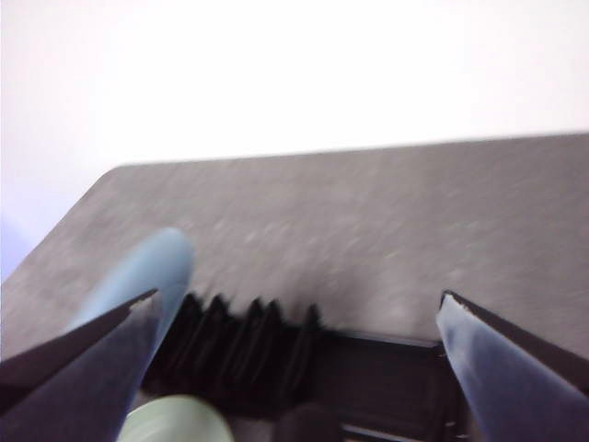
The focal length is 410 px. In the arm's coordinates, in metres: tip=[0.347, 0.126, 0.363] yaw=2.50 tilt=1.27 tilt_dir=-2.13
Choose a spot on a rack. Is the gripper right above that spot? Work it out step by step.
Rack: pixel (276, 350)
Going straight down, the gripper lands: below the image
Gap right in the image ≈ -0.115 m
Gap up in the image ≈ 0.205 m
Image right, in the arm's axes = (cos(yaw), sin(yaw)) = (cos(2.50), sin(2.50)) = (-0.801, 0.598)
Image up, in the arm's axes = (-sin(yaw), cos(yaw)) = (-0.598, -0.801)
Move = gap right × image right + gap up × image up = -0.115 × (-0.801, 0.598) + 0.205 × (-0.598, -0.801) = (-0.030, -0.233) m
Goal = tip + move = (0.347, 0.126) + (-0.030, -0.233) = (0.317, -0.107) m
Distance to move = √((-0.030)² + (-0.233)²) = 0.235 m
Lined up (within 0.02 m)? 0.235 ≥ 0.02, so no
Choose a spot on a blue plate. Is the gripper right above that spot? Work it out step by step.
Blue plate: pixel (146, 267)
Going straight down, the gripper lands: below the image
Gap right in the image ≈ -0.207 m
Gap up in the image ≈ 0.216 m
Image right, in the arm's axes = (cos(yaw), sin(yaw)) = (cos(2.50), sin(2.50)) = (-0.801, 0.598)
Image up, in the arm's axes = (-sin(yaw), cos(yaw)) = (-0.598, -0.801)
Move = gap right × image right + gap up × image up = -0.207 × (-0.801, 0.598) + 0.216 × (-0.598, -0.801) = (0.037, -0.297) m
Goal = tip + move = (0.347, 0.126) + (0.037, -0.297) = (0.384, -0.171) m
Distance to move = √(0.037² + (-0.297)²) = 0.299 m
Lined up (within 0.02 m)? 0.299 ≥ 0.02, so no
